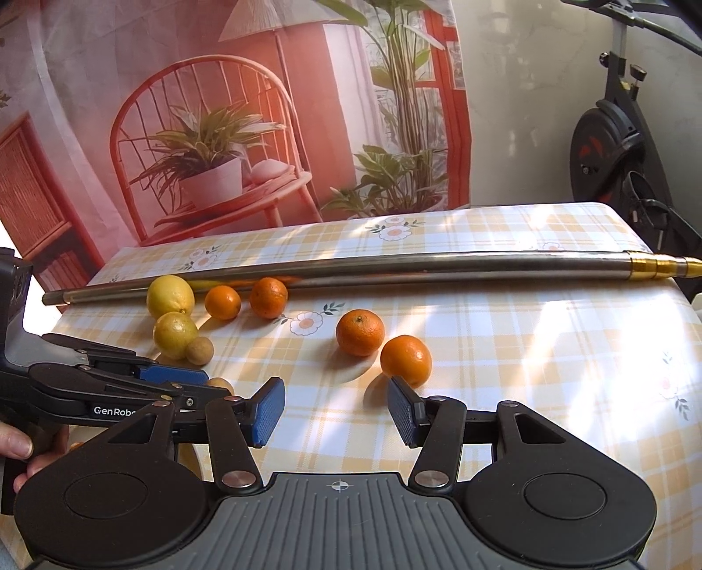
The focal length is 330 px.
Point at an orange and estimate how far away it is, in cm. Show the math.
Pixel: (359, 329)
Edge pixels: (335, 332), (385, 332)
Size in the image = 385 - 335 = 50 px
Physical size ~ 3.8 cm
Depth = focal length * physical size / size in the image = 330 * 3.8 / 50 = 25.1 cm
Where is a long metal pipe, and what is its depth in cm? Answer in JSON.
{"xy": [464, 266], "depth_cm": 27.7}
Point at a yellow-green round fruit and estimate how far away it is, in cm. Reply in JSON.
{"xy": [169, 293], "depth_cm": 31.5}
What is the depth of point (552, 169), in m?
1.064
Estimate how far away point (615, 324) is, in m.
0.208
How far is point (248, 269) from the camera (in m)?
0.340
